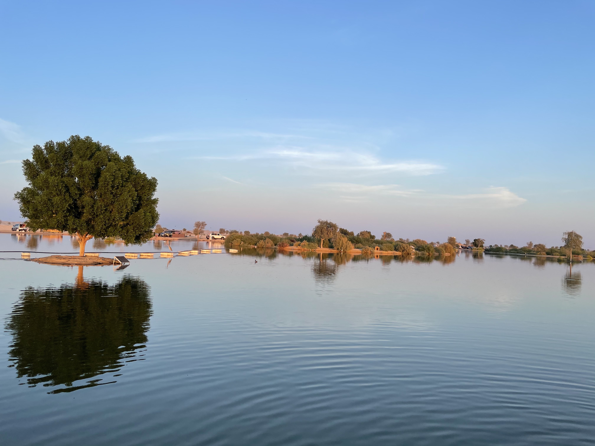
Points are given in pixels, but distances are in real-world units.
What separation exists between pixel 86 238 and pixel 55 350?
30.1 meters

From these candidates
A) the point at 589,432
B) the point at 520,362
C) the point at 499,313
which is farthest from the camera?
the point at 499,313

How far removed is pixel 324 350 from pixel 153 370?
4.96 m

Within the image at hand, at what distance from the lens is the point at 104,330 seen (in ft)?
46.1

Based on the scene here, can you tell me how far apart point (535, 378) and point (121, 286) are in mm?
21179

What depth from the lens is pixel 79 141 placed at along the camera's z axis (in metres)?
37.6

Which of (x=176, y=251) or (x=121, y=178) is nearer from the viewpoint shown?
(x=121, y=178)

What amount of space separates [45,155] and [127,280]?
16574mm

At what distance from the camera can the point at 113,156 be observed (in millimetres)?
39000

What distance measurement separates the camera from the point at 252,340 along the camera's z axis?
13969 millimetres

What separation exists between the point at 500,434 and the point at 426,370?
3.88m

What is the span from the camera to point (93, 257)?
39250mm

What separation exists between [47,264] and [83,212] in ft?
16.8

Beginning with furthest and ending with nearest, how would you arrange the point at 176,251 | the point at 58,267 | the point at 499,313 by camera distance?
the point at 176,251 > the point at 58,267 > the point at 499,313

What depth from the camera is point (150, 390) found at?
898cm

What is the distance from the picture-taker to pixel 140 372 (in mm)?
10156

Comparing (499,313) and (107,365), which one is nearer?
(107,365)

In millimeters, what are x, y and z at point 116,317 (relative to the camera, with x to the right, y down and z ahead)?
(-6595, 3466, 16219)

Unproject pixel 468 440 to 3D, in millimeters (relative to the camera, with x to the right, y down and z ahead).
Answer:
(2807, 3586, 7309)

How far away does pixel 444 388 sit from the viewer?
10086 mm

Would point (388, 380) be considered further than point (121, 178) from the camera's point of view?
No

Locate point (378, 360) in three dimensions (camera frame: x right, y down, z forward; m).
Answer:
(2.24, 3.81, 12.29)

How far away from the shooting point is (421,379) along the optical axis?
10.7 m
